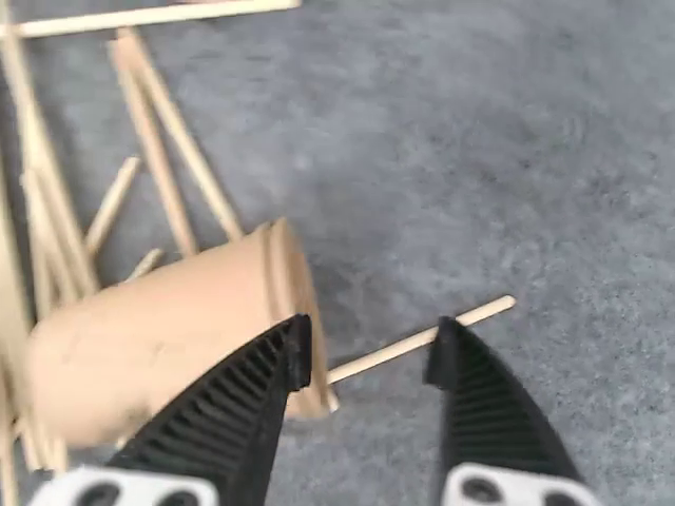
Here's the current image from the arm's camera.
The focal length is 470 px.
Q1. Give me the depth of point column 448, row 156. [cm]
A1. 21.8 cm.

Q2. Is distance camera to point column 484, row 306 smaller than 50 cm?
A2. Yes.

Q3. Can you tell how far point column 391, row 92 is from the camera in cm?
A3. 21.3 cm.

Q4. If I'm looking through this camera, how far away is point column 372, row 214 in cm?
A4. 21.9 cm.

